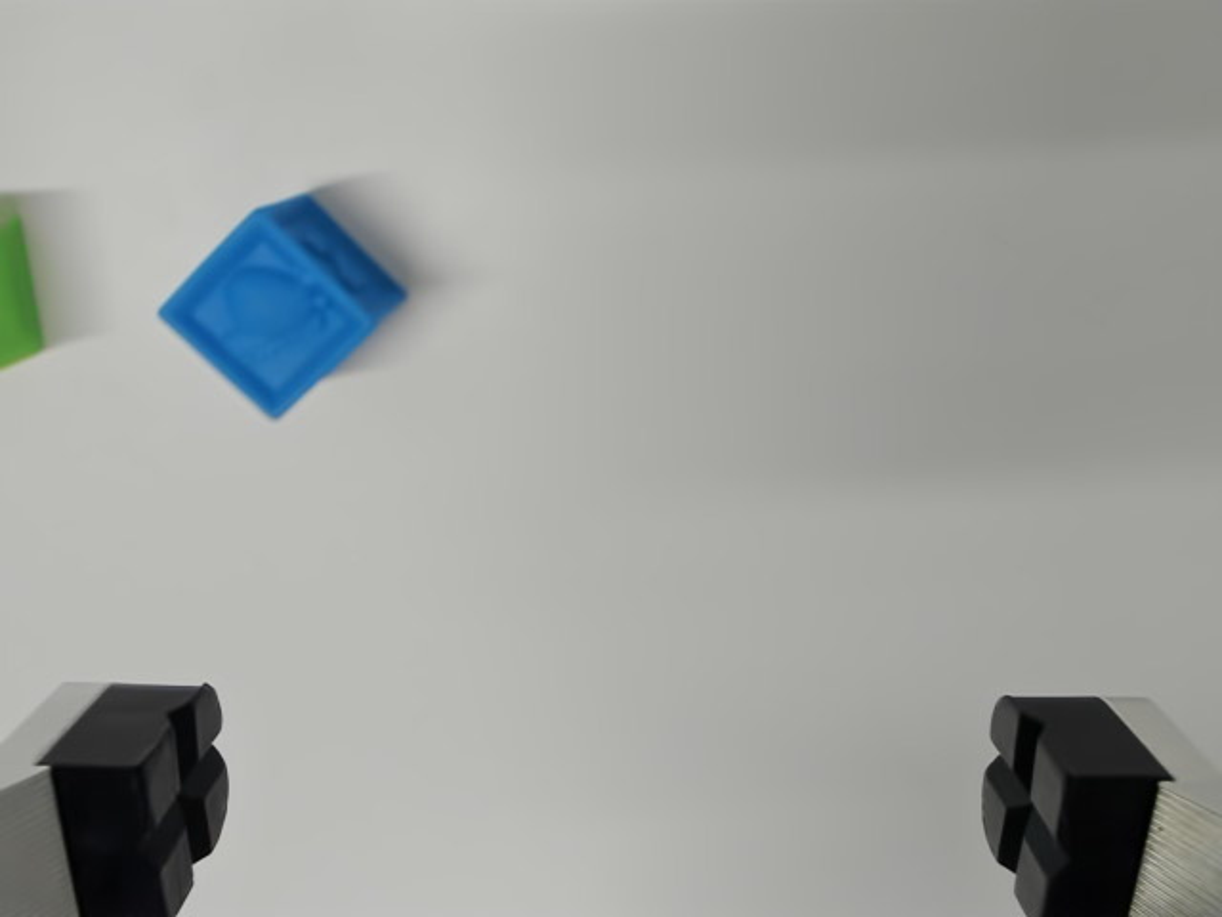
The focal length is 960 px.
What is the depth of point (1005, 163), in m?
0.364
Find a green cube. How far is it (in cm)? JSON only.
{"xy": [20, 310], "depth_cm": 37.9}
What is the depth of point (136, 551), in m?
0.424
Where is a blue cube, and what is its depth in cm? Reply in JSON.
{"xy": [291, 295], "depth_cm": 33.4}
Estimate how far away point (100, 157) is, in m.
0.369
